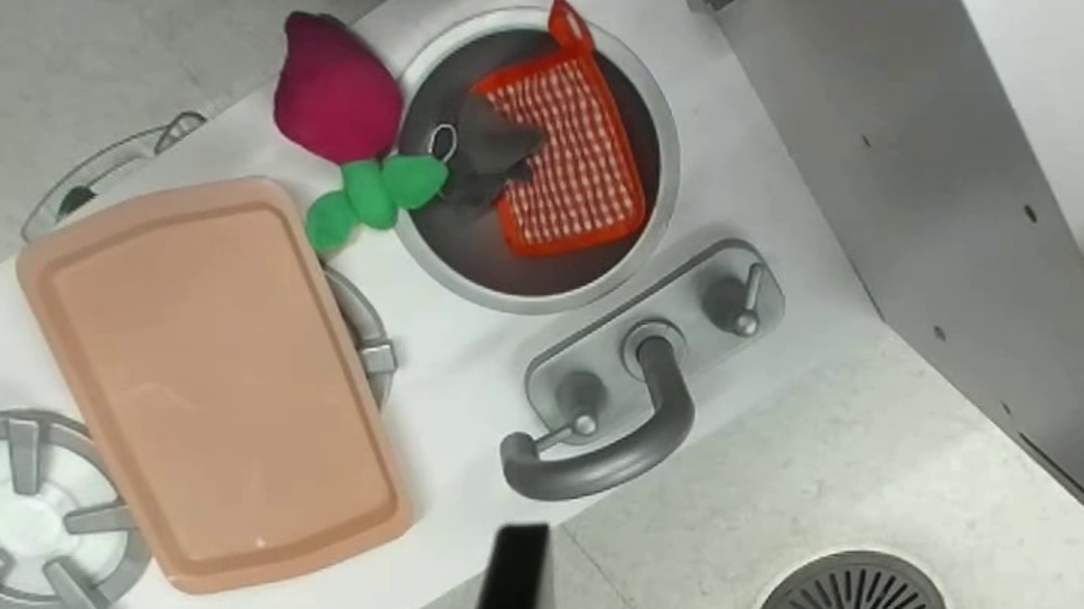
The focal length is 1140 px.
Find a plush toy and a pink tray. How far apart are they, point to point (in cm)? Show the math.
Plush toy: at (341, 93), depth ~ 57.4 cm
Pink tray: at (213, 381), depth ~ 62.6 cm
Gap across the image ~ 16.5 cm
Depth gap = 62.6 - 57.4 = 5.2 cm
Distance = sqrt(gap across the image**2 + depth gap**2) = sqrt(16.5**2 + 5.2**2) = 17.3 cm
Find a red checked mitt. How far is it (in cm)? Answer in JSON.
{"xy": [571, 171], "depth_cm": 64.2}
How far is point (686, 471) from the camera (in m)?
1.162
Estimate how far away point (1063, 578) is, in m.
1.248
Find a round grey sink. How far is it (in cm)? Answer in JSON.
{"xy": [470, 244], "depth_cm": 65.3}
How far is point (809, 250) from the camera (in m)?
0.644
